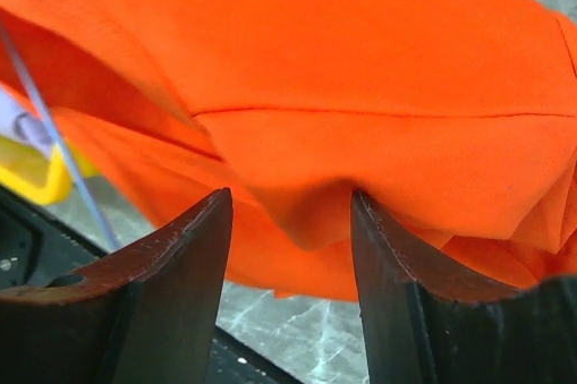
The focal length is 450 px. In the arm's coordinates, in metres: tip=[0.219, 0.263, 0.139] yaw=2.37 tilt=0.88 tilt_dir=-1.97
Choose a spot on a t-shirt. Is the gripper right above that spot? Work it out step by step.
T-shirt: at (387, 48)
Where the gripper would land: (288, 201)
Gap right in the image ≈ 0.028 m
Gap up in the image ≈ 0.052 m
Image right, in the arm's axes = (cos(yaw), sin(yaw)) = (cos(2.37), sin(2.37)) = (-0.717, 0.697)
Image up, in the arm's axes = (-sin(yaw), cos(yaw)) = (-0.697, -0.717)
Move = gap right * image right + gap up * image up = 0.028 * (-0.717, 0.697) + 0.052 * (-0.697, -0.717) = (-0.056, -0.018) m
Target = tip + move = (0.219, 0.263) + (-0.056, -0.018) = (0.163, 0.245) m
Distance to move = sqrt((-0.056)^2 + (-0.018)^2) = 0.059 m
Lined up (within 0.02 m)? 0.059 >= 0.02, so no
